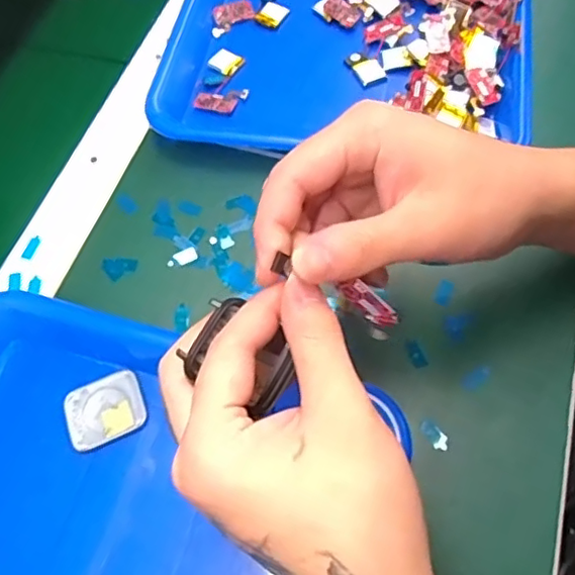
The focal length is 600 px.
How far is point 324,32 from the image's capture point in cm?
43.1

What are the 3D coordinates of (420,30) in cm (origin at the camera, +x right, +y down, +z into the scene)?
(9.5, -18.3, 40.0)

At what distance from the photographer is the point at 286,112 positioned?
40.4cm

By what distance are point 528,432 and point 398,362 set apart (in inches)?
3.03

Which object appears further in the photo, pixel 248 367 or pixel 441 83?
pixel 441 83

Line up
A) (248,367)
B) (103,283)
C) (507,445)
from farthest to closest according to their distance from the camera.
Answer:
(103,283), (507,445), (248,367)

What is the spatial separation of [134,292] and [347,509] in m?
0.212

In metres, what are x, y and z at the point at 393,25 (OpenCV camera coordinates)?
(0.077, -0.191, 0.411)

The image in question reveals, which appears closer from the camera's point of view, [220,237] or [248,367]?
[248,367]

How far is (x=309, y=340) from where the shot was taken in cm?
22.3

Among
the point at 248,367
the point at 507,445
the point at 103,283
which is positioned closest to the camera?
the point at 248,367

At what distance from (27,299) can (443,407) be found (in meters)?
0.234

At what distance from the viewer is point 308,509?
0.202 metres

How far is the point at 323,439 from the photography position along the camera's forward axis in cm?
20.7

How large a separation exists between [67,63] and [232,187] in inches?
7.14

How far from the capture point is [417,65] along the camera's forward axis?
1.312 feet

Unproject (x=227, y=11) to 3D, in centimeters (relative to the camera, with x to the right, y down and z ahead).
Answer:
(-4.5, -21.1, 43.9)

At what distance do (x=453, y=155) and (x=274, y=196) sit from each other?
0.075m

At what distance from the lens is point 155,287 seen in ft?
1.211

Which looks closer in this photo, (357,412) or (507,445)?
(357,412)

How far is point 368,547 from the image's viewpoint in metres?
0.200

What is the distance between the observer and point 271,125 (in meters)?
0.397

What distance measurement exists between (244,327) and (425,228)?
79 mm
